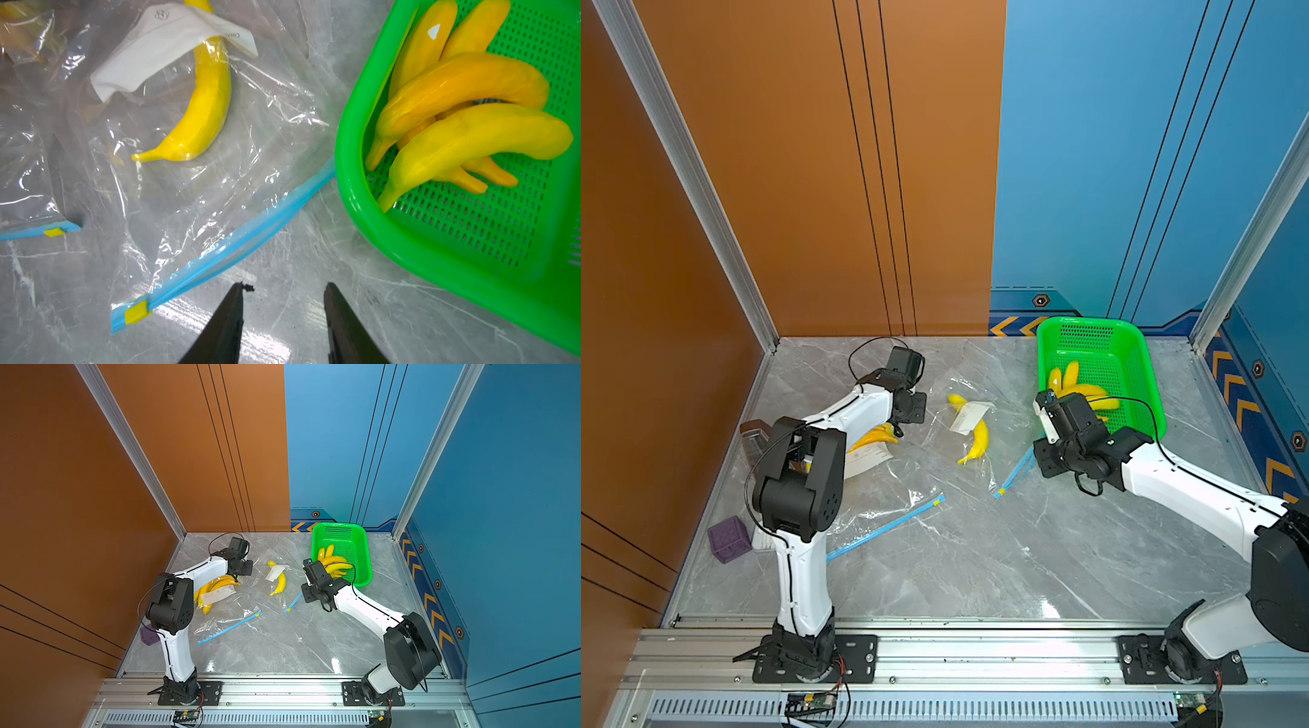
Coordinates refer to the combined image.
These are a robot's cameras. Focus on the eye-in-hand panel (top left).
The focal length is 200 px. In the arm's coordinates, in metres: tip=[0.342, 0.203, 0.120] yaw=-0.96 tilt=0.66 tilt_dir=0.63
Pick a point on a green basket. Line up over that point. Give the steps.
Green basket: pixel (345, 158)
Where the gripper would land: (286, 256)
Error right in the image ≈ 0.034 m
Error up in the image ≈ 0.065 m
Image right, in the arm's axes = (cos(yaw), sin(yaw)) = (cos(-0.96), sin(-0.96)) = (0.574, -0.819)
Image up, in the arm's axes = (-sin(yaw), cos(yaw)) = (0.819, 0.574)
Move = error right × image right + error up × image up = 0.034 × (0.574, -0.819) + 0.065 × (0.819, 0.574) = (0.073, 0.009) m
Target = tip + move = (0.342, 0.203) + (0.073, 0.009) = (0.415, 0.212) m
Distance to move = √(0.073² + 0.009²) = 0.074 m
Lined up before the move (within 0.02 m)? 0.074 ≥ 0.02, so no
